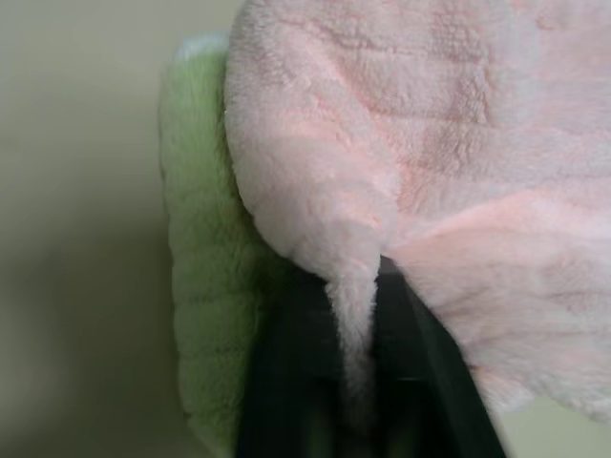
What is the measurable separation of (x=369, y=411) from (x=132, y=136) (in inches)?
3.52

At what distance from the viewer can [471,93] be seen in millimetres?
89

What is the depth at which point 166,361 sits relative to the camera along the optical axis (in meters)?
0.089

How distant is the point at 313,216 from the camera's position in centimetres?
7.5

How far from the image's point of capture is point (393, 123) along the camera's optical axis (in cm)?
9.1

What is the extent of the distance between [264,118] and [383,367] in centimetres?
6.0

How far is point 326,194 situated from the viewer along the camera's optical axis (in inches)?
3.01

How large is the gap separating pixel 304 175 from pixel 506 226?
5.7 cm

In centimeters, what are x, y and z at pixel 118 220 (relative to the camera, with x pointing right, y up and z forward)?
(-4.8, 0.3, 9.7)

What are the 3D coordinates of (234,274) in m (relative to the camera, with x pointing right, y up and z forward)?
(-0.017, -0.010, 0.090)

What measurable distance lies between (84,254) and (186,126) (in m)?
0.041

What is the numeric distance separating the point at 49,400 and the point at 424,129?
107mm

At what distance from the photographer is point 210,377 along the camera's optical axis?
84 mm

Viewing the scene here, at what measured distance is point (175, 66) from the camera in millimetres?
102

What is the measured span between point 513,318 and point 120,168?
4.16 inches

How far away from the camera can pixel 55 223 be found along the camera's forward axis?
9.3 cm

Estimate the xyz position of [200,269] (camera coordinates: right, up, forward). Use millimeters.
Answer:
(-26, -9, 93)

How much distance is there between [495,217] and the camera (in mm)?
97
